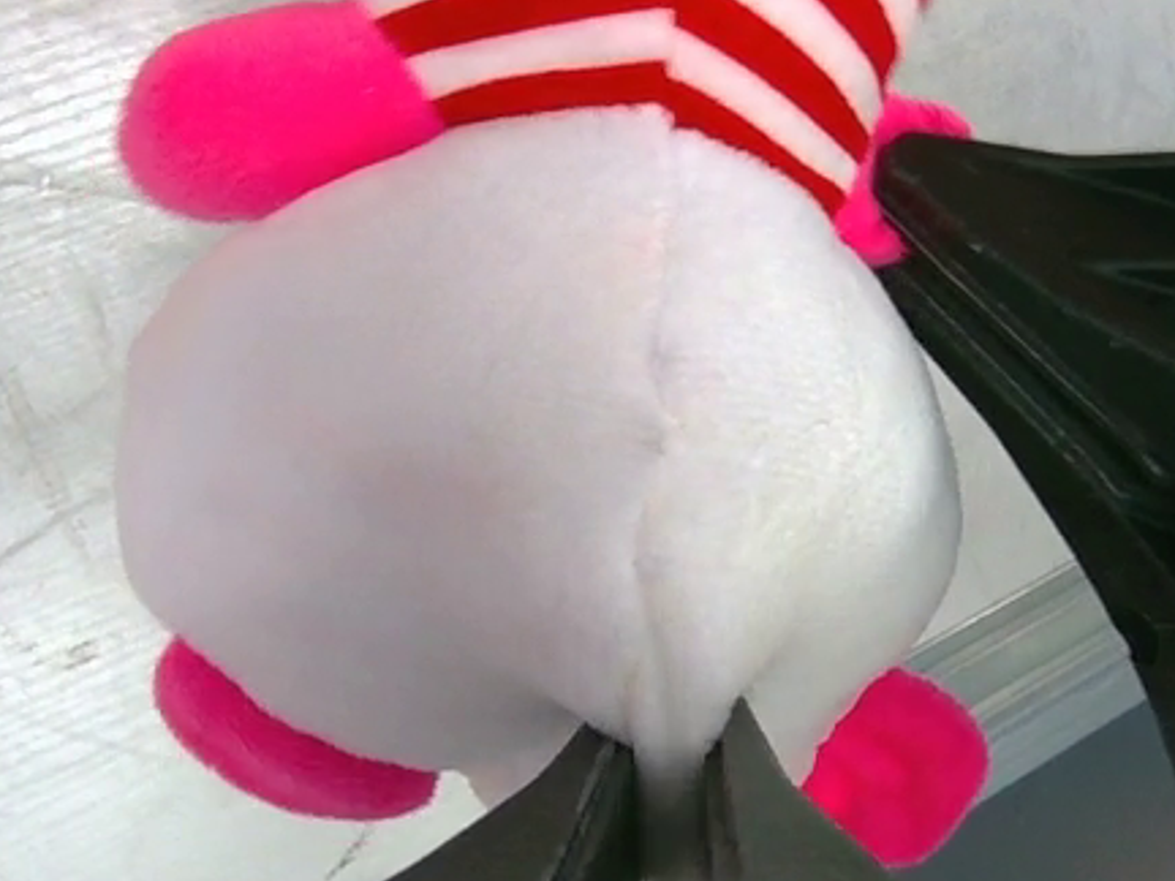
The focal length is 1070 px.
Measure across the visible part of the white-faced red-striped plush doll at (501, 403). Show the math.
True size ≈ 10.3 cm
Edge pixels: (126, 403), (934, 403)
Apparent size = 934 − 126 = 808 px
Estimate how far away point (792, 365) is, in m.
0.121
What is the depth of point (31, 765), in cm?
30.6
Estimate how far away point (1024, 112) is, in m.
0.393
